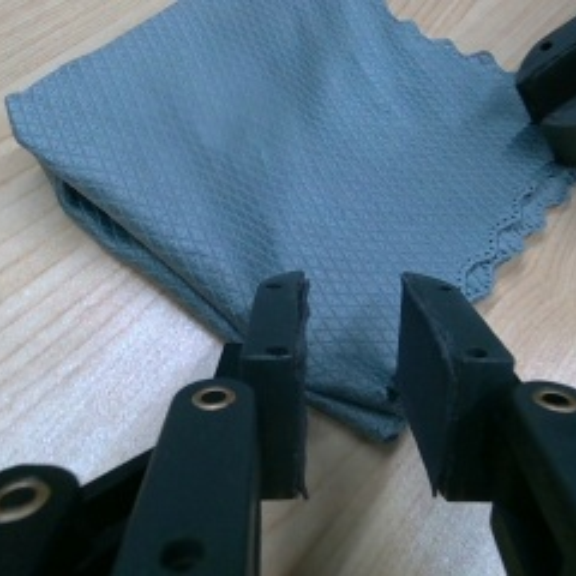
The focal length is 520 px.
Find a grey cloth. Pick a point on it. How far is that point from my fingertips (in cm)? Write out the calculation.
Where the fingertips would meet: at (347, 323), depth ~ 11.4 cm
Grey cloth: at (298, 145), depth ~ 14.1 cm
Forward = object depth - fingertip depth = 14.1 - 11.4 = 2.7 cm
Right of the fingertips ~ -1.1 cm
Down from the fingertips ~ -4.6 cm
Straight-line distance = sqrt(forward**2 + right**2 + down**2) = sqrt(2.7**2 + (-1.1)**2 + (-4.6)**2) = 5.4 cm
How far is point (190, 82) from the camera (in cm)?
13.8
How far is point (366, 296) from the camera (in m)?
0.107
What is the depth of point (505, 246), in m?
0.131
